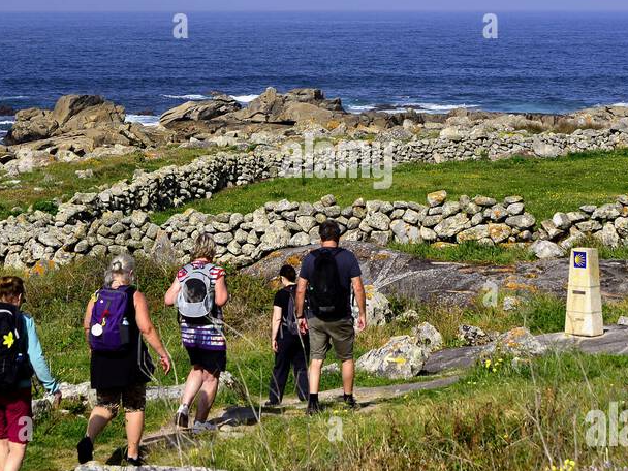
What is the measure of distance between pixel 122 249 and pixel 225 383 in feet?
30.6

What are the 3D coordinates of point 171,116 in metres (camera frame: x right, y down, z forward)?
(-10.04, -8.45, 69.24)

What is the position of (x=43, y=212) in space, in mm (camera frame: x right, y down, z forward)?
(-6961, -606, 25381)

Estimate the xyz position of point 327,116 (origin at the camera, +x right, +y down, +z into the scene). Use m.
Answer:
(0.91, -7.70, 62.84)

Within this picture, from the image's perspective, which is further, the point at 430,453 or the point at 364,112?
the point at 364,112

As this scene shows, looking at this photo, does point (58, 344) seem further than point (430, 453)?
Yes

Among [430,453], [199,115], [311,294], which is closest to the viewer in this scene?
[430,453]

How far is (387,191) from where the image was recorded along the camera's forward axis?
2469 cm

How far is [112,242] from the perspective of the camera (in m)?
21.9

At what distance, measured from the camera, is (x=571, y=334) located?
1352cm

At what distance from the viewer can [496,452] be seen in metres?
7.67

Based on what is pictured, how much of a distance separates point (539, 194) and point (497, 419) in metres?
15.5

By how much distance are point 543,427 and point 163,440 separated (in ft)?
13.9

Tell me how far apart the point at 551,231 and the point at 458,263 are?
259 centimetres

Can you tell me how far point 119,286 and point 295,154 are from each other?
24817mm

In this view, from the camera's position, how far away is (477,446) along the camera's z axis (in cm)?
793

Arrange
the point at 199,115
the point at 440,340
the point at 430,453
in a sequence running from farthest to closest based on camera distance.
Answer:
the point at 199,115 → the point at 440,340 → the point at 430,453

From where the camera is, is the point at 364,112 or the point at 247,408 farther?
the point at 364,112

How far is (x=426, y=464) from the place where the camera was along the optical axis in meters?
7.50

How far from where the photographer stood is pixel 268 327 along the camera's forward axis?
50.9 feet

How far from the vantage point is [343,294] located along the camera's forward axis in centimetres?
1078

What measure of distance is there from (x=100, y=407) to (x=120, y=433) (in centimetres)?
176

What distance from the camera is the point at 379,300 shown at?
16170 mm
